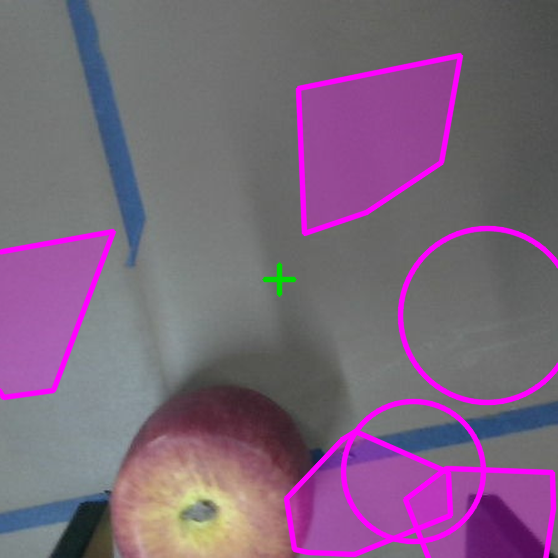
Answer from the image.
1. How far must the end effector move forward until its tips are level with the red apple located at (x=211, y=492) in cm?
3.3
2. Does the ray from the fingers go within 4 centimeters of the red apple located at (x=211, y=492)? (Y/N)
Y
